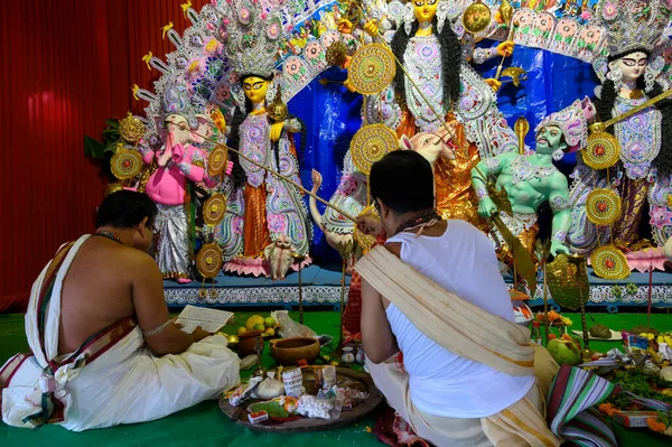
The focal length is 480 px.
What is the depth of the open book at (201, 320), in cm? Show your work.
Endpoints: (177, 316), (226, 324)
True size ≈ 31.0 cm
Size in pixels = √((226 - 177)² + (324 - 316)²) = 50 px
Distance = focal length · true size / size in pixels = 480 · 31.0 / 50 = 297.6 cm
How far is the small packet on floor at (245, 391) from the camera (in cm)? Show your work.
Endpoints: (229, 403), (262, 379)
True size ≈ 19.4 cm
Size in pixels = √((262 - 229)² + (403 - 379)²) = 41 px
Distance = focal length · true size / size in pixels = 480 · 19.4 / 41 = 227.1 cm
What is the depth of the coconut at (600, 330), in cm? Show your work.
Endpoints: (588, 330), (611, 333)
True size ≈ 15.5 cm
Size in pixels = √((611 - 588)² + (333 - 330)²) = 23 px
Distance = focal length · true size / size in pixels = 480 · 15.5 / 23 = 323.5 cm
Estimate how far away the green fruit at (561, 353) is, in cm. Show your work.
Endpoints: (547, 350), (581, 350)
True size ≈ 17.0 cm
Size in pixels = 581 - 547 = 34 px
Distance = focal length · true size / size in pixels = 480 · 17.0 / 34 = 240.0 cm
